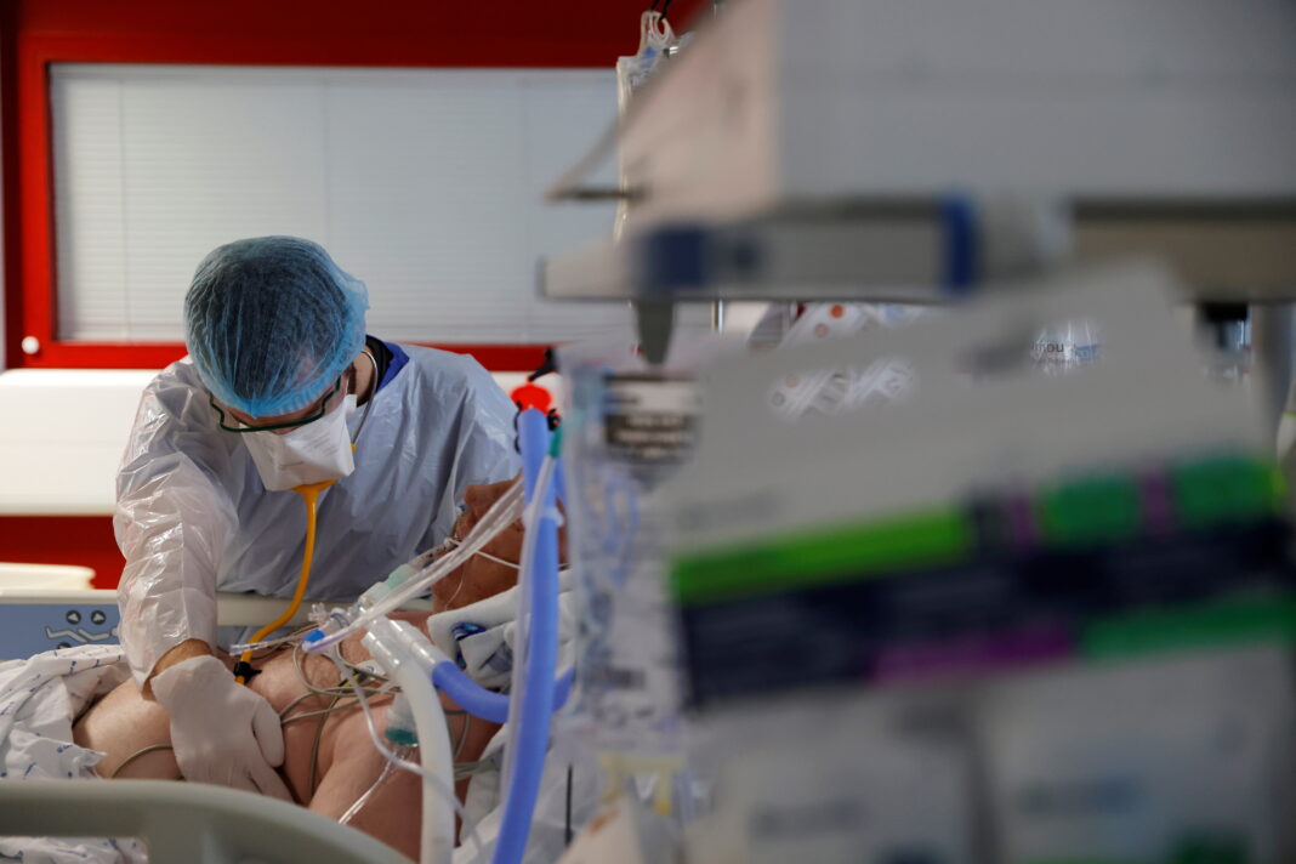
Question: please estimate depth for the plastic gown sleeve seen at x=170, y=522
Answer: About 1.92 m.

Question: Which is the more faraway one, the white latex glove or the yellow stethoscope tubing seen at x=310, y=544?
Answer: Farther: the yellow stethoscope tubing

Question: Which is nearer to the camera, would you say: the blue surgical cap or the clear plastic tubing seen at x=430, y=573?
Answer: I'd say the clear plastic tubing.

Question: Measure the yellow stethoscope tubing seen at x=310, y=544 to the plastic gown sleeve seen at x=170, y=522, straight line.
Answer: Around 0.19 m.

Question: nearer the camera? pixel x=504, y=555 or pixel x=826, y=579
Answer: The nearer one is pixel x=826, y=579.

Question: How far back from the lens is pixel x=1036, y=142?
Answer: About 0.84 m.

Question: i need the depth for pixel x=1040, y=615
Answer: Around 0.80 m.

